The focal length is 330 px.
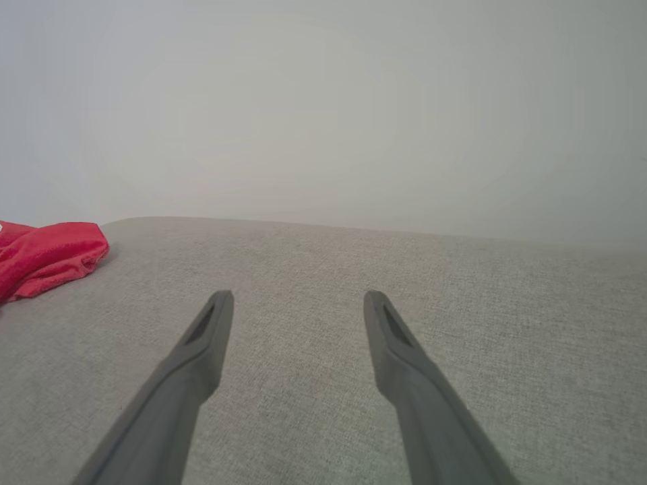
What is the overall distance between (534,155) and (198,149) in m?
0.50

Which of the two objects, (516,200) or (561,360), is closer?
(561,360)

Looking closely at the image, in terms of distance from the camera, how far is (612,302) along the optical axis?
0.22 meters

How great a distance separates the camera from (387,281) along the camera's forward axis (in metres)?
0.26

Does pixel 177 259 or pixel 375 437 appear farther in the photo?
pixel 177 259

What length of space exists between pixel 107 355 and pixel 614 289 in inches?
13.75

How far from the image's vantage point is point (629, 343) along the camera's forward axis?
188mm

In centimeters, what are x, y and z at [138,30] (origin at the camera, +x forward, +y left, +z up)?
(50.1, 29.7, 34.2)

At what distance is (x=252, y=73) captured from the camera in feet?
1.54

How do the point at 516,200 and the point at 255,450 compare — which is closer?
the point at 255,450

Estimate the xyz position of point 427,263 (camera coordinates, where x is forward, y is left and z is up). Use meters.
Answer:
(0.280, -0.084, -0.017)

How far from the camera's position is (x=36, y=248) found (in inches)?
13.09

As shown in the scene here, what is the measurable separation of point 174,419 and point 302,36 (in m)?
0.46

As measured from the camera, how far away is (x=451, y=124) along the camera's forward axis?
0.41 m

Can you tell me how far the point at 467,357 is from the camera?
0.19m

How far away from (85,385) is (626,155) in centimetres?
53.6

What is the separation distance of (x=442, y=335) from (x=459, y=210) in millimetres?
293

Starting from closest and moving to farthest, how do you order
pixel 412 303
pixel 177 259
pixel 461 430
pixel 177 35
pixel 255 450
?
pixel 461 430 < pixel 255 450 < pixel 412 303 < pixel 177 259 < pixel 177 35

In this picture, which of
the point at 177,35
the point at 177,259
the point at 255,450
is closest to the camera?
the point at 255,450

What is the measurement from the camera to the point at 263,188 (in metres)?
0.57

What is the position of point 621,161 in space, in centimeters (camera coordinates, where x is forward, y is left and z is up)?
(37.1, -31.5, 8.6)

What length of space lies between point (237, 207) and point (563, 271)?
0.50 m

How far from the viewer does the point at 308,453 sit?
0.512 feet
